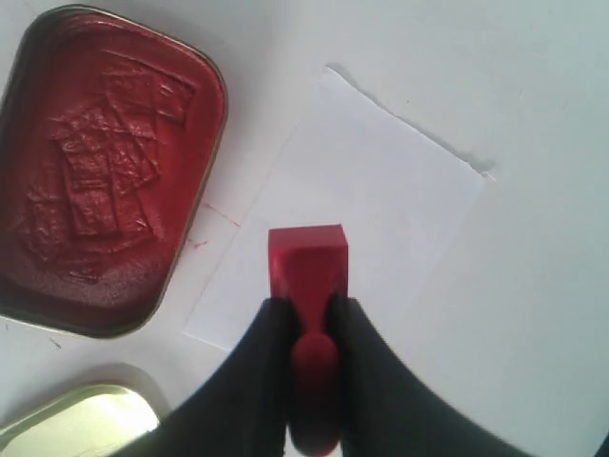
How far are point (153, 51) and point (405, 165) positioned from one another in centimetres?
13.3

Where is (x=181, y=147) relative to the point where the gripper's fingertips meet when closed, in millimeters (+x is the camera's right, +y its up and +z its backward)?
(-55, 59, -88)

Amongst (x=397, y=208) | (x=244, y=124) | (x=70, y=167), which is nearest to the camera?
(x=70, y=167)

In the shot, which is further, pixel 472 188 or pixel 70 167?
pixel 472 188

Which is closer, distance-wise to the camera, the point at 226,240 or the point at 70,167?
the point at 70,167

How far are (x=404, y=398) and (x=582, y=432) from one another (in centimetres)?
28.7

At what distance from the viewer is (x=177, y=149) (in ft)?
0.683

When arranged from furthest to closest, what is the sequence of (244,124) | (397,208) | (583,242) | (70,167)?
(583,242) > (397,208) > (244,124) > (70,167)

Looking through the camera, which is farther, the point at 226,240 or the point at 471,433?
the point at 226,240

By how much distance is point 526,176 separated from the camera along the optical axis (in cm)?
26.3

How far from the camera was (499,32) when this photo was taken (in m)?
0.248

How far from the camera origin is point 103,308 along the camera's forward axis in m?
0.210

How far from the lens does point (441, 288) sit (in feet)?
0.848

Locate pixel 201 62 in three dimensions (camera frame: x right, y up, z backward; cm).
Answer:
(-4.4, 6.3, -20.3)

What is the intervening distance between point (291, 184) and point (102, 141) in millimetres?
88

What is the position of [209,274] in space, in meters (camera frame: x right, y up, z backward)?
(-0.046, -0.033, -0.231)

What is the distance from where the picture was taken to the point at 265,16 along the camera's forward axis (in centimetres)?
22.0

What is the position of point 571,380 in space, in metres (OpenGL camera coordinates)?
(0.161, -0.103, -0.283)

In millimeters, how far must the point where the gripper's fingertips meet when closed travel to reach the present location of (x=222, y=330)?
126

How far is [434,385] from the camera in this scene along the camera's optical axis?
263mm

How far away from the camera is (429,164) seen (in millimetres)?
248

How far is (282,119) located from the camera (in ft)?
0.748

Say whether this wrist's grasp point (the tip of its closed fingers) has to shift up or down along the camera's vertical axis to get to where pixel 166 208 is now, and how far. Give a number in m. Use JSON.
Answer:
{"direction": "up", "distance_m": 0.032}

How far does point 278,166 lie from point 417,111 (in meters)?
0.078

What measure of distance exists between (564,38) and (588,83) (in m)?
0.029

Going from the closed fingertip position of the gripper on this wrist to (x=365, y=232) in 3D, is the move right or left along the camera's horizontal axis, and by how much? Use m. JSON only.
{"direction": "right", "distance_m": 0.031}
